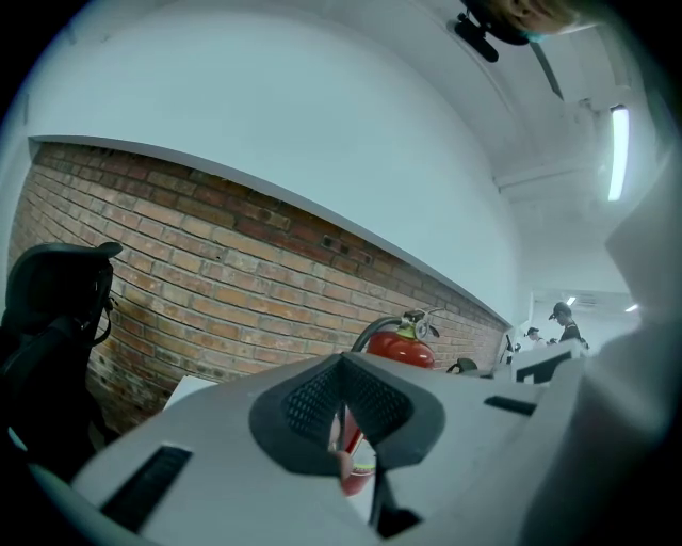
### The extinguisher at (x=404, y=348) — depth in inches? Answer in JSON.
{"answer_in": 10}

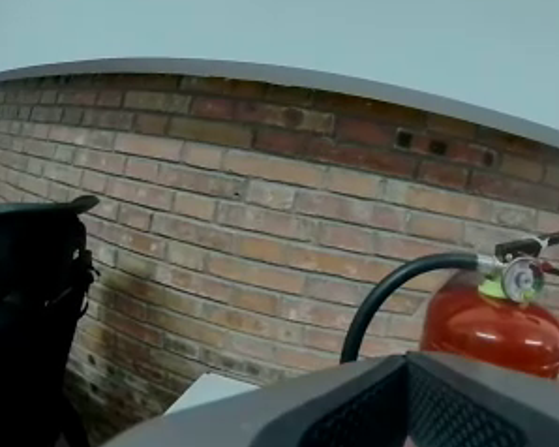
### The red metal cylinder at (x=494, y=329) — depth in inches? Answer in JSON.
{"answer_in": 6}

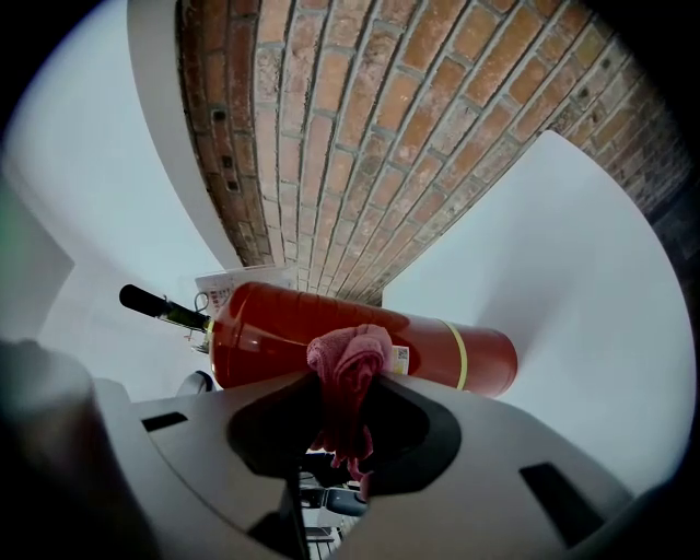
### The red fire extinguisher at (x=273, y=333) — depth in inches? Answer in JSON.
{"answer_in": 5}

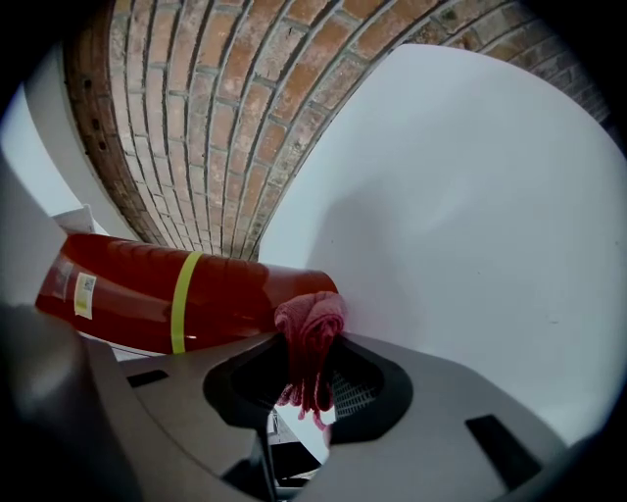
### The red cloth at (x=311, y=328) — depth in inches? Answer in JSON.
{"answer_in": 3}

